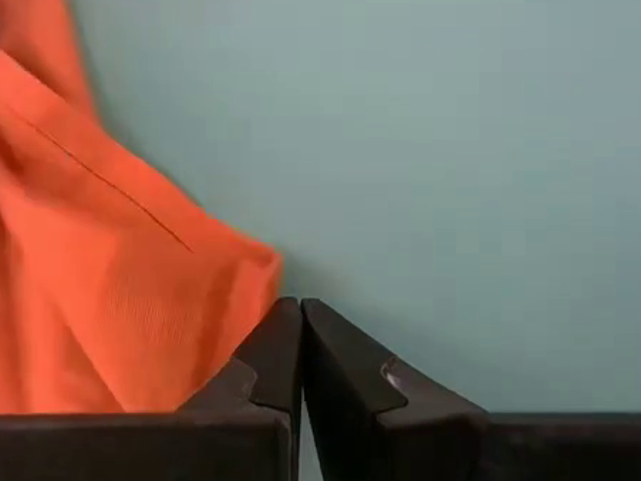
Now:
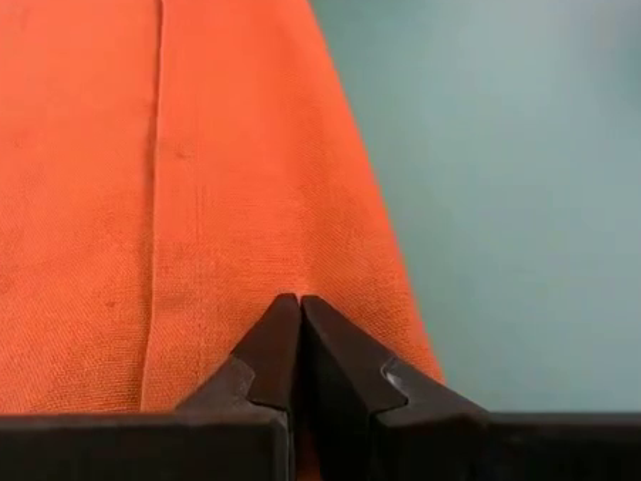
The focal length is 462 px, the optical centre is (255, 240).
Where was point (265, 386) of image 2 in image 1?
on the gripper
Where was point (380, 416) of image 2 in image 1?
on the gripper
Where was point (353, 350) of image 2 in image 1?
on the gripper
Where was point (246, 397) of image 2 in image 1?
on the gripper
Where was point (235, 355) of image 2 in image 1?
on the gripper
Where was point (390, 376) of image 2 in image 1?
on the gripper
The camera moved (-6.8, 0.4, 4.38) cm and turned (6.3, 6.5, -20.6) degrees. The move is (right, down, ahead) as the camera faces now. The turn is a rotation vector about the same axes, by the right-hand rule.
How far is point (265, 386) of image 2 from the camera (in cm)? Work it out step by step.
Match in image 1: it moves with the camera, so can't triangulate
Depth ≈ 6.5 cm
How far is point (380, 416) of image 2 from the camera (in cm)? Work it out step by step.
Match in image 1: it moves with the camera, so can't triangulate
Depth ≈ 5.8 cm
